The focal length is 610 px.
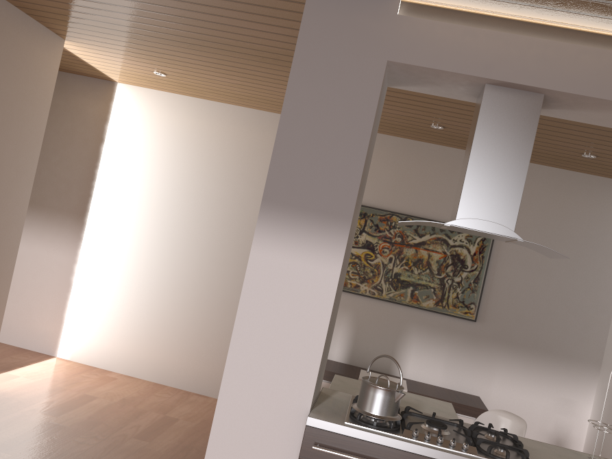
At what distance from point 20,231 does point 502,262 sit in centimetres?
396

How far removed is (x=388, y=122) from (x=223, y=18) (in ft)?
6.58

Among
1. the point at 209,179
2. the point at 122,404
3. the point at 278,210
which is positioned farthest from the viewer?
the point at 209,179

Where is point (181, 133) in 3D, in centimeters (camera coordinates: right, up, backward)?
(-117, 91, -577)

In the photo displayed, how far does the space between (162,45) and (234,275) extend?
7.37 feet

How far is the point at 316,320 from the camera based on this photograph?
8.45 ft

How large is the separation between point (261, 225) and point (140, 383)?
3.53 meters

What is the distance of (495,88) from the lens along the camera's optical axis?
2.59 m

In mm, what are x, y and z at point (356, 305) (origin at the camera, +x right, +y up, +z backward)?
(452, -684, -5474)

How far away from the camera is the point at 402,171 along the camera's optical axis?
18.0 feet

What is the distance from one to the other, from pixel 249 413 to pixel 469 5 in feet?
6.37

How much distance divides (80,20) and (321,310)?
2.74 m

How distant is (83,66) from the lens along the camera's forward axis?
217 inches

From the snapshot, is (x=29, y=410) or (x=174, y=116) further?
(x=174, y=116)

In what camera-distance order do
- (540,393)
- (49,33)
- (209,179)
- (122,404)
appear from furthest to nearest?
(209,179)
(540,393)
(122,404)
(49,33)

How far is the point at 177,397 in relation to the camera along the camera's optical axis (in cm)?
540

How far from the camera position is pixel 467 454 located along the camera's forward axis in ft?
7.96

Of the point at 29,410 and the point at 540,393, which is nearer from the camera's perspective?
the point at 29,410

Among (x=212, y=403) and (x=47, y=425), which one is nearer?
(x=47, y=425)

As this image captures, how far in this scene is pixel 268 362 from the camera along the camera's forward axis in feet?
8.51

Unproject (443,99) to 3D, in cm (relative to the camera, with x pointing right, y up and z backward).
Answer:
(90, 85, -397)

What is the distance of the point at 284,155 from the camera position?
263 centimetres

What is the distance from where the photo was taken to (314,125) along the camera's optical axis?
8.58 ft
